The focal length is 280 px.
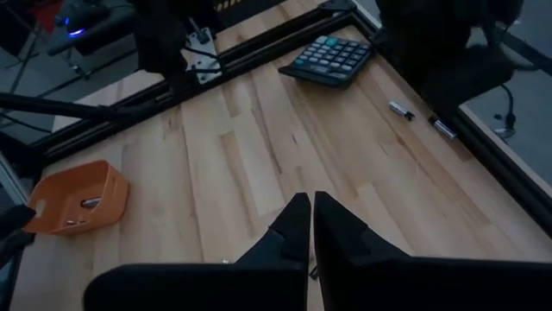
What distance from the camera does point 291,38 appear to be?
1.862 feet

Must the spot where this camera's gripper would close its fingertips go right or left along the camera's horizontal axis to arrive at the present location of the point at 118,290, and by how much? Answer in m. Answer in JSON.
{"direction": "left", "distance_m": 0.031}

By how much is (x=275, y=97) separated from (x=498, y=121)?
4.011ft

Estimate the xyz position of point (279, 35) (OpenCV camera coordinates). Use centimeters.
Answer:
(0.1, -25.5, 59.0)

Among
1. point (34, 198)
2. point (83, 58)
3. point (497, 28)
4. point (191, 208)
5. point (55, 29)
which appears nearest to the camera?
point (497, 28)

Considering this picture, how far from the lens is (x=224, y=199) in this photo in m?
0.431

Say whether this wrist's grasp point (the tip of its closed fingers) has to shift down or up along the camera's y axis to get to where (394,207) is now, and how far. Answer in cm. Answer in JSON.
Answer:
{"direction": "down", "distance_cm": 4.6}

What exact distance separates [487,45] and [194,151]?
1.411 ft

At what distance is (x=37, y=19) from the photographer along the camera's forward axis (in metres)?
2.029

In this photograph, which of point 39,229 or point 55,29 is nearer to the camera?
point 39,229

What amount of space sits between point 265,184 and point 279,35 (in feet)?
1.113

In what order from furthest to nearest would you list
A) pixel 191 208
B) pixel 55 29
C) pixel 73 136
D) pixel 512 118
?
1. pixel 512 118
2. pixel 55 29
3. pixel 73 136
4. pixel 191 208

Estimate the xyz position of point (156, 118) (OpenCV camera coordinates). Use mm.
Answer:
(-253, -79, 580)

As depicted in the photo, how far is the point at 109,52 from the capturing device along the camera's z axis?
256.4 cm

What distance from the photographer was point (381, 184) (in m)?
0.375

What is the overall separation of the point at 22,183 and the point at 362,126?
25.84 inches

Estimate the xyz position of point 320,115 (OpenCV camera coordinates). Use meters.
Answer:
(0.069, -0.069, 0.465)

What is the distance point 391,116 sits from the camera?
0.426 metres

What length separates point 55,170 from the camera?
586mm

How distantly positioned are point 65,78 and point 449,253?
10.443 feet

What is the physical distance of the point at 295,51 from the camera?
22.32 inches

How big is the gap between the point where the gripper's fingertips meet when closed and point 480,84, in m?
0.213

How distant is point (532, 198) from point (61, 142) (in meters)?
0.817

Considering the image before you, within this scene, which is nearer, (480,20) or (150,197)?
(480,20)

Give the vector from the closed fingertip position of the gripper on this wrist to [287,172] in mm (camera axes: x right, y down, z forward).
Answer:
(3, 5, 317)

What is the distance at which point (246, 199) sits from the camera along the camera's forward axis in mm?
422

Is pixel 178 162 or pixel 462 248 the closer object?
pixel 462 248
